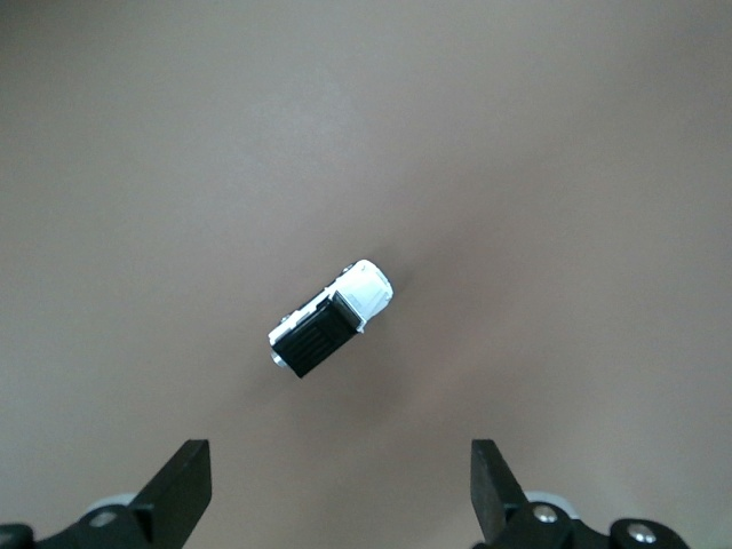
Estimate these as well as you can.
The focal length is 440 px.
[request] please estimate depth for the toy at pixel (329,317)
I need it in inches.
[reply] approximately 16.1 in
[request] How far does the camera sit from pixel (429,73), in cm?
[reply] approximately 43.0 cm
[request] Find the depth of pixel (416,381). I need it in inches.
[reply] approximately 18.9 in
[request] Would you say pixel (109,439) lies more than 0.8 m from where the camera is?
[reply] nope
